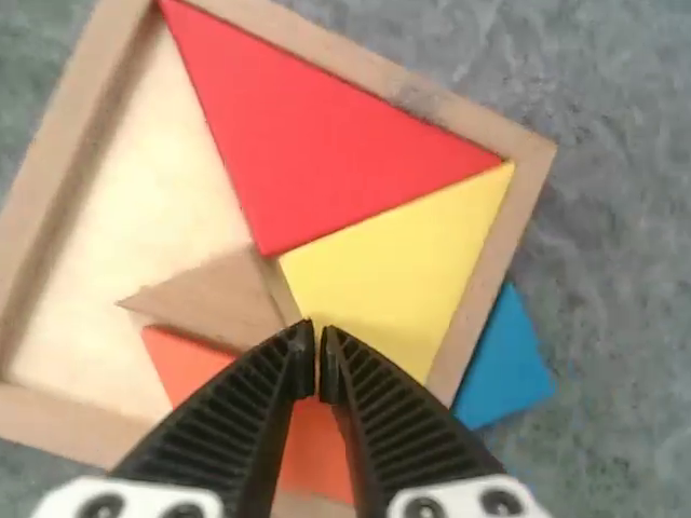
I need to know: is the spot at (394, 218) over 18 cm from the camera? Answer in JSON.
Answer: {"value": false}
What distance separates the yellow triangle at (401, 269) from the camera? Answer in cm. Answer in JSON.
Answer: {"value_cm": 12.8}
dist the yellow triangle at (401, 269) to the square wooden tray at (42, 204)? Answer in cm. Answer in JSON.
Answer: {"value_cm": 8.9}
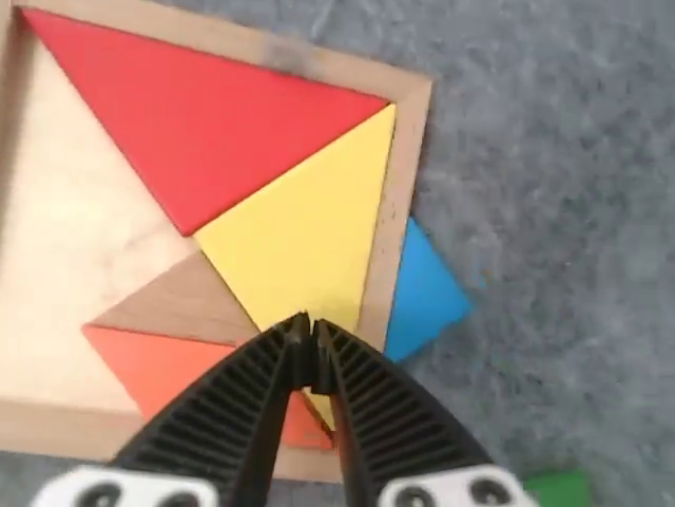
I need to know: is the red triangle at (201, 127) over 5 cm from the camera? Answer in JSON.
Answer: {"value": true}
What distance separates the wooden tray at (410, 148) from the camera? Answer in cm. Answer in JSON.
Answer: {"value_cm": 13.9}
dist the spot at (32, 61) to the wooden tray at (410, 148)? Answer in cm. Answer in JSON.
Answer: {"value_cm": 10.5}
